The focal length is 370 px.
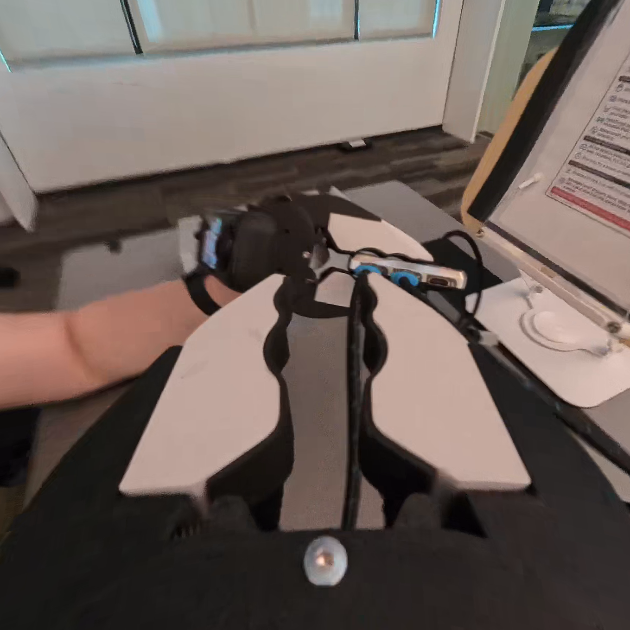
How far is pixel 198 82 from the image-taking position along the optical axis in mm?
2490

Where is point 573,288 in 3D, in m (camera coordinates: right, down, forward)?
(0.280, -0.030, 0.391)

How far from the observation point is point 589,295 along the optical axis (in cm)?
38.1

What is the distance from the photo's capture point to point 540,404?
0.251 feet

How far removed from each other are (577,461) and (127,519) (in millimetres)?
77

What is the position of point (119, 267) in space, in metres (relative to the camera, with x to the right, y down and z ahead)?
(-0.354, -0.089, 0.692)

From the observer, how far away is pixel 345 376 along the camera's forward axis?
19.54 inches

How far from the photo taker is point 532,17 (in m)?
2.707

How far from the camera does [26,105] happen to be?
2.236 metres

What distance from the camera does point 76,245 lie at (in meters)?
2.115

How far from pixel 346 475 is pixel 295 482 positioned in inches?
2.10

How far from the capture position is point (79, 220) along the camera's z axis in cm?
232.5

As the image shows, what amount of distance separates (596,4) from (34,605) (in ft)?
1.905

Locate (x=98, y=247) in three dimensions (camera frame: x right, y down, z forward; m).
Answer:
(-0.422, -0.135, 0.745)

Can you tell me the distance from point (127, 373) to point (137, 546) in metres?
0.458

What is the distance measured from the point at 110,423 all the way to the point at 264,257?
0.138 metres

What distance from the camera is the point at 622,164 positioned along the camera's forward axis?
1.158ft
